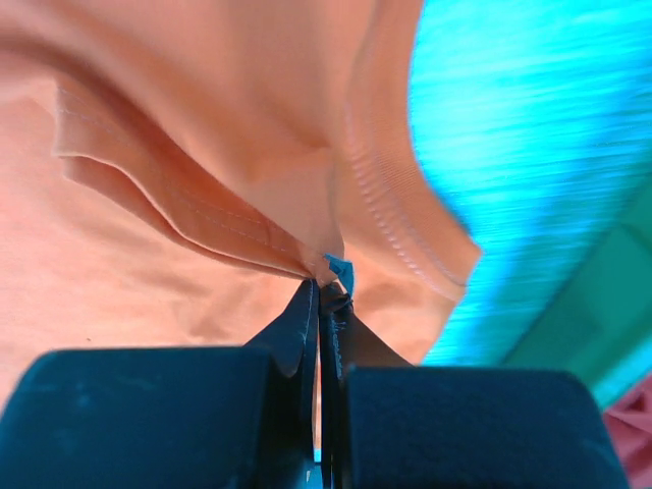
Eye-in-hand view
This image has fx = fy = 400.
Question: Work out how far pixel (503, 269) is from the camera's viewpoint. Tell me briefly.
Answer: Measured from the camera, pixel (503, 269) is 20.0 cm away.

Question: Camera distance of pixel (623, 354)? Tell me briefly.
Answer: In camera coordinates, pixel (623, 354) has a depth of 15.3 cm.

Question: Depth reading at pixel (351, 168)? Tell me briefly.
Answer: The camera depth at pixel (351, 168) is 16.5 cm.

